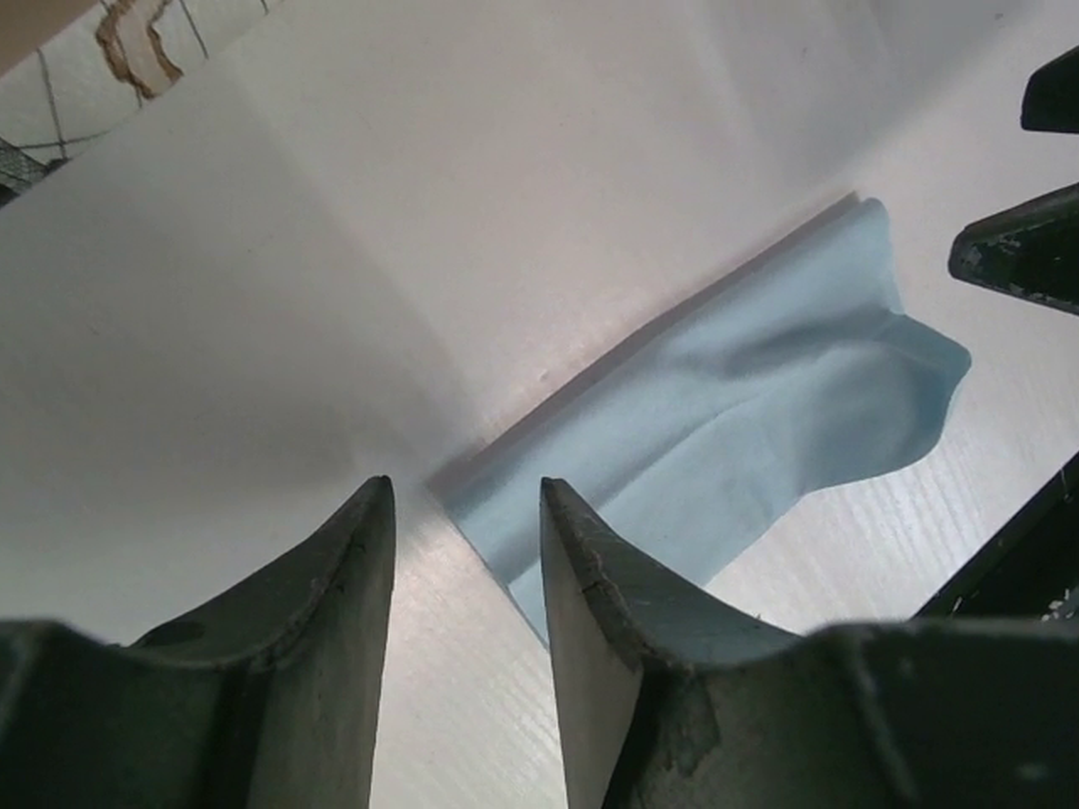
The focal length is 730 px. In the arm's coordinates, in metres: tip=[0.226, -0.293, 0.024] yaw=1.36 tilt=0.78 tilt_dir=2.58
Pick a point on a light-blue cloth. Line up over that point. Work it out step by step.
Light-blue cloth: pixel (781, 400)
Where the gripper would land: (442, 476)
Error right in the picture ≈ 0.093 m
Error up in the picture ≈ 0.013 m
Picture right, in the arm's axes = (cos(yaw), sin(yaw)) = (cos(1.36), sin(1.36)) = (0.209, 0.978)
Picture up, in the arm's axes = (-sin(yaw), cos(yaw)) = (-0.978, 0.209)
Move = error right · picture right + error up · picture up = 0.093 · (0.209, 0.978) + 0.013 · (-0.978, 0.209) = (0.007, 0.094) m
New position = tip + move = (0.226, -0.293) + (0.007, 0.094) = (0.233, -0.199) m
Distance to move = √(0.007² + 0.094²) = 0.094 m
Lined up to begin with (within 0.02 m)? 0.094 ≥ 0.02, so no
